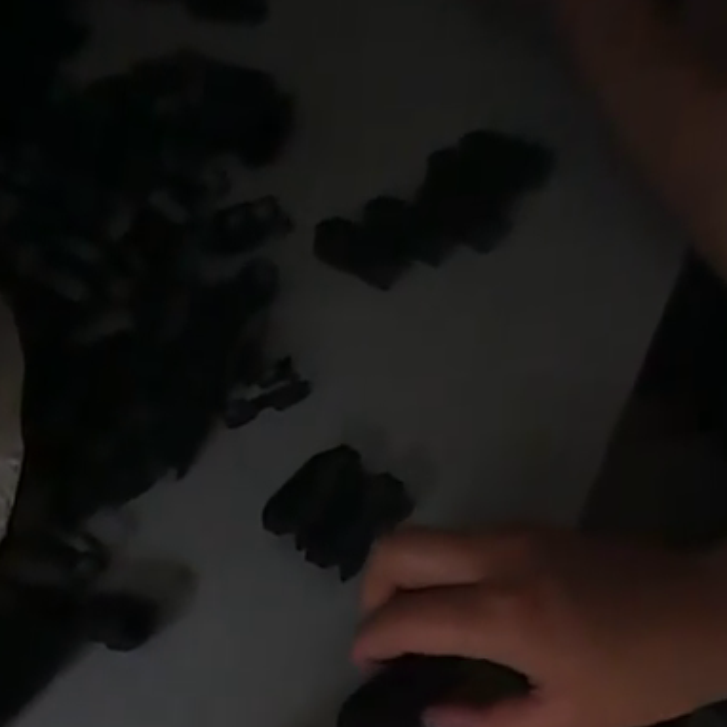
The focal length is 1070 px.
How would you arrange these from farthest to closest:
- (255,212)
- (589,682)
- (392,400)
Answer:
(255,212) > (392,400) > (589,682)

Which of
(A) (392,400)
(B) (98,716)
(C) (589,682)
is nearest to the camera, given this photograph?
(C) (589,682)

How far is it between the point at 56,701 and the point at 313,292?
23.5 cm

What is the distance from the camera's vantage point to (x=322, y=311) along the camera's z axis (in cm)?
51.5

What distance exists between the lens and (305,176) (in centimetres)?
57.1

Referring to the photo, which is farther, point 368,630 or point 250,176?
point 250,176

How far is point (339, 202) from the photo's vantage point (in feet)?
1.821

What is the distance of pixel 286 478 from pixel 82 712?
0.127m

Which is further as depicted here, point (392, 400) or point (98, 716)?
point (392, 400)

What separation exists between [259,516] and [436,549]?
10.6 cm

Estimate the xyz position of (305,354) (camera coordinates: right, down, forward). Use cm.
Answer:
(-2.7, -0.3, 49.2)

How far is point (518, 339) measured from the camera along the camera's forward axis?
1.637 ft

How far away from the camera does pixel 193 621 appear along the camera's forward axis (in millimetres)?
402

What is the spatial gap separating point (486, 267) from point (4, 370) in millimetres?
239

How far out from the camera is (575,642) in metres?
0.330

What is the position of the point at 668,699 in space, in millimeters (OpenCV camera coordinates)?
(99, 109, 339)

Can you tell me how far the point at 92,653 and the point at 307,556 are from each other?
0.090 m

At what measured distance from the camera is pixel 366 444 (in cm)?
45.5

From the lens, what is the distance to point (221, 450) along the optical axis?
0.466 meters

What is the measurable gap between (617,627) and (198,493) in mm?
192

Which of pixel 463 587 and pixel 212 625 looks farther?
pixel 212 625

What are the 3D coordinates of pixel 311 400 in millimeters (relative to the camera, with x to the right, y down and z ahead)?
(-24, 17, 479)

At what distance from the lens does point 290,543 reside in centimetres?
42.2
